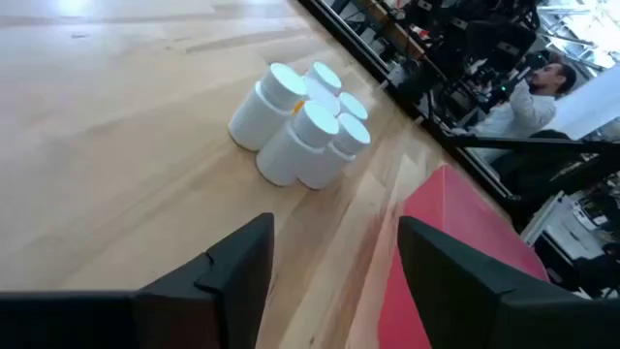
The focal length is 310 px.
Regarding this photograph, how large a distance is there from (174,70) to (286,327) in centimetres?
23.5

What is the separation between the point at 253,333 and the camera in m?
0.08

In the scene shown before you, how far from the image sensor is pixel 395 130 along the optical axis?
0.56 metres

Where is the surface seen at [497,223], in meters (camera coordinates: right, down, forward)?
(0.239, 0.060, 0.402)

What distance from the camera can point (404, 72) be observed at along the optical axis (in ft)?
2.30

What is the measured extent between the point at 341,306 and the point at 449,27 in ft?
1.51

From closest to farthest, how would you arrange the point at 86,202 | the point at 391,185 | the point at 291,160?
the point at 86,202 → the point at 291,160 → the point at 391,185

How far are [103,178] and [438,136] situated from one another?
0.66m

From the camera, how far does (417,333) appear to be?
0.21 m

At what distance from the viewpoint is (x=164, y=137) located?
230 millimetres

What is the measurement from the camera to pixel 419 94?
67.4 cm

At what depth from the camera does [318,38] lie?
599mm

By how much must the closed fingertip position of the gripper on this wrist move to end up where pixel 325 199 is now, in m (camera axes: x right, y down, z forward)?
(0.003, 0.003, 0.199)

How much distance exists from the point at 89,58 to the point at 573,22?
4.84 meters

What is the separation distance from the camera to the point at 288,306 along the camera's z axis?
21.0cm

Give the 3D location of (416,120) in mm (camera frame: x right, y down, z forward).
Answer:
(227, -123, 684)

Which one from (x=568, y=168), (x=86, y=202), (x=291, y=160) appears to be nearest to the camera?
(x=86, y=202)

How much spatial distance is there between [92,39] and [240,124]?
129mm

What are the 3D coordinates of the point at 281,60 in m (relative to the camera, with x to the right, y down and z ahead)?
(-0.042, -0.161, 0.434)

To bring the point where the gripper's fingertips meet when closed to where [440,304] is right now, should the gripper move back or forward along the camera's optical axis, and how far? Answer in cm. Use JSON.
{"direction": "back", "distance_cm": 3.1}

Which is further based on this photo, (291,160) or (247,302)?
(291,160)

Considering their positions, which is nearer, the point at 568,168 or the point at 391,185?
the point at 391,185

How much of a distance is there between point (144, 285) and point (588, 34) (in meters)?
4.86

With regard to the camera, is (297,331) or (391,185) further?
(391,185)

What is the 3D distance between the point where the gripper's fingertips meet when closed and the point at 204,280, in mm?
57

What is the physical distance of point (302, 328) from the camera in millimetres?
207

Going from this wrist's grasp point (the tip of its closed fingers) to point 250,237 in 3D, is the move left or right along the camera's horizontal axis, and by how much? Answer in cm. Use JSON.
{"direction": "left", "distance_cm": 2.7}
